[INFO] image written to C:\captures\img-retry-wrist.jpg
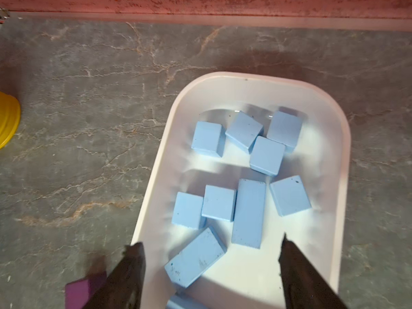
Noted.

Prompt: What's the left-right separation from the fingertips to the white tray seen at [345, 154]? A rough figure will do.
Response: Right: 11 cm

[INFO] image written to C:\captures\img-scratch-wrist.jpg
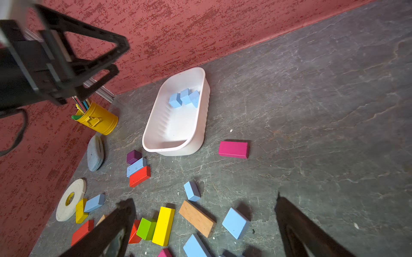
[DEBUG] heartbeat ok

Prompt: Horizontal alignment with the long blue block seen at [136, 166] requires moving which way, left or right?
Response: Left

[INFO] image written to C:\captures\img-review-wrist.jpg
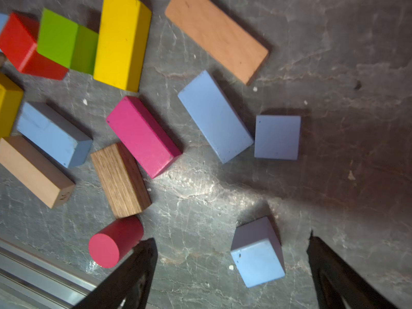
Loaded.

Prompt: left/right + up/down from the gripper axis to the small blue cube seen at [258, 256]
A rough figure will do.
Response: Right: 2 cm, then down: 3 cm

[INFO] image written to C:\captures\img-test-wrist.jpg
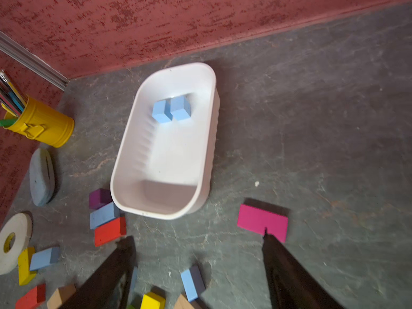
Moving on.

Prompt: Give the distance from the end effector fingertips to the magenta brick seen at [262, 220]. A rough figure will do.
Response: 17 cm

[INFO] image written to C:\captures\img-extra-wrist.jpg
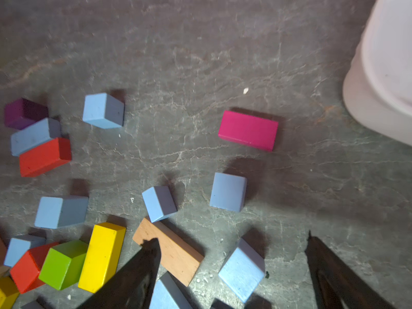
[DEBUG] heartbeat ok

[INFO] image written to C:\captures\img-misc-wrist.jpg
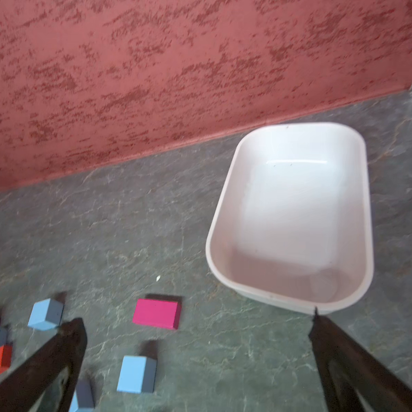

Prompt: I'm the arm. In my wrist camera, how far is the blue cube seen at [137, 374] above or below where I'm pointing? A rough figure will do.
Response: Down: 18 cm

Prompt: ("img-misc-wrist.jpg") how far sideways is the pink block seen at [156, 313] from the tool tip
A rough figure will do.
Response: Left: 5 cm

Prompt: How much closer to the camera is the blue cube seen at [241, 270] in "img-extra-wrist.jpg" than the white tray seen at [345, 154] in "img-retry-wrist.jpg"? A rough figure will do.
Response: 4 cm

